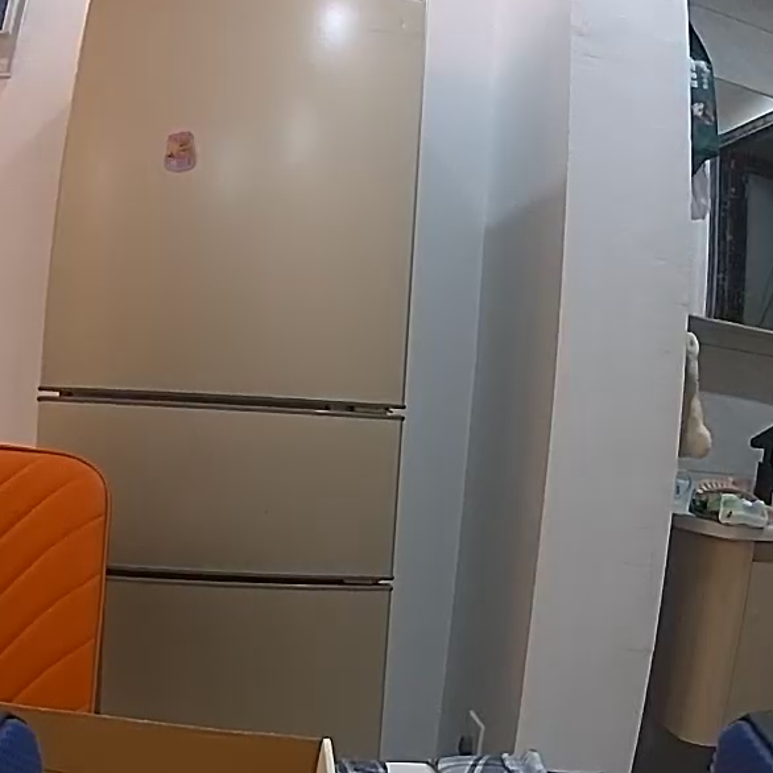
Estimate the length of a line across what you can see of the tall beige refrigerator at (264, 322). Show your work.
Actual size ≈ 50.5 cm
Edges: (47, 307), (405, 332)
Size in pixels = √((405 − 47)² + (332 − 307)²) = 359 px
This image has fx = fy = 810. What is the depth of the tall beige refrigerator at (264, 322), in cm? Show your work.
Distance = focal length × actual size / size in pixels = 810 × 50.5 / 359 = 113.9 cm
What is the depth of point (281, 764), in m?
0.430
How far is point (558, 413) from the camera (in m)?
1.254
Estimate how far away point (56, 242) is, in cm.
103.3
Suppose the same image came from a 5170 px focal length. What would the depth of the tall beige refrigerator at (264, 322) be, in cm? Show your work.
Distance = focal length × actual size / size in pixels = 5170 × 50.5 / 359 = 727.3 cm
